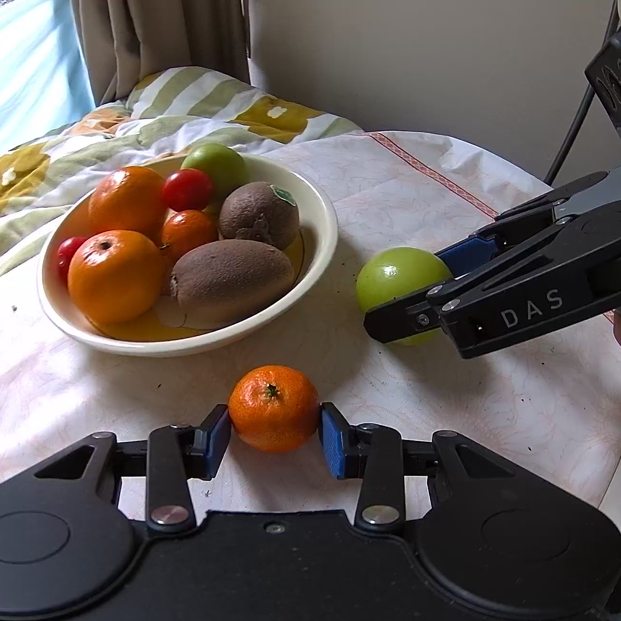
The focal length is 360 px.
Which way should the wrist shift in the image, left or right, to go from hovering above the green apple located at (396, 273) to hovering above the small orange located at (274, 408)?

left

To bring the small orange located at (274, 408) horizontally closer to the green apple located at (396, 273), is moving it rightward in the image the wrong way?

no

